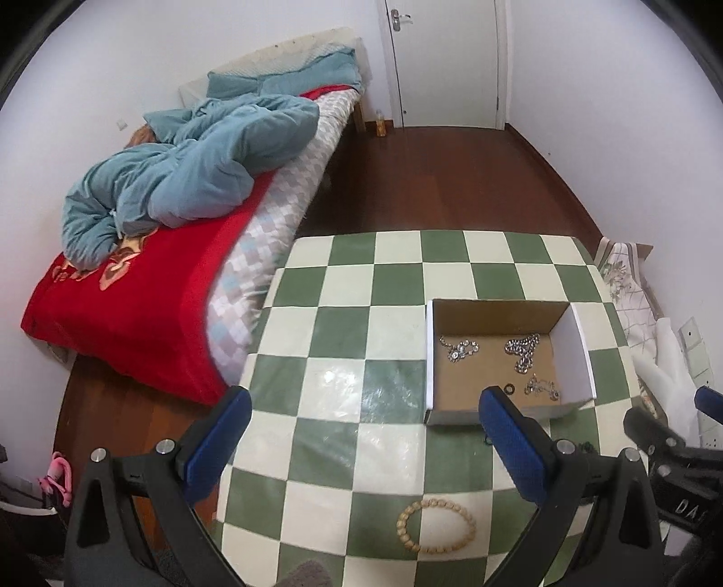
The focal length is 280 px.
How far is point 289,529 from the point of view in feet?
0.740

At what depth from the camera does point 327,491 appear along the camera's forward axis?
25.2 centimetres

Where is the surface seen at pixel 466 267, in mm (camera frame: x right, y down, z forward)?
(157, -61, 403)

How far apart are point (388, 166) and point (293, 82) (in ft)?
3.077

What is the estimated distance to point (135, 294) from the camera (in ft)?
1.380

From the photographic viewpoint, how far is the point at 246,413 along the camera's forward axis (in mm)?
101

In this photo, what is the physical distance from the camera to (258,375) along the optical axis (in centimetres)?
34.7

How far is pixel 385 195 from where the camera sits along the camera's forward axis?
1320mm

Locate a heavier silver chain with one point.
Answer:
(524, 350)

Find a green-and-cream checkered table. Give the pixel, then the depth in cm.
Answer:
(407, 352), 33.8 cm

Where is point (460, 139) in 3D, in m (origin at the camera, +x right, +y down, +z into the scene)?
(0.713, -1.237, 1.689)

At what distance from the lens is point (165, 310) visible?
386 mm

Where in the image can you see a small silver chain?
[459,350]

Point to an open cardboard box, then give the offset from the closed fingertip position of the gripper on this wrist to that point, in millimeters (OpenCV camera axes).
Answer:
(574,334), offset (240, -3, 117)

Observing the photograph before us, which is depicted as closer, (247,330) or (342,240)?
(247,330)

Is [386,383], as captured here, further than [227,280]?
No

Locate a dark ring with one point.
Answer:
(511,389)

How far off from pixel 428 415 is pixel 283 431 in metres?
0.173

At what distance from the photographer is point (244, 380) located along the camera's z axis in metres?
0.345

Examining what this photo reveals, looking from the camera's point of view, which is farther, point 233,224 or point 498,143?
point 498,143

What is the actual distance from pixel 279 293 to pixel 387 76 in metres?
2.056

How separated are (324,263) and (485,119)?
7.268 feet

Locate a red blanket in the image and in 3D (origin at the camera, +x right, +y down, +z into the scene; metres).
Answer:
(136, 289), at (-0.467, -0.035, 0.427)
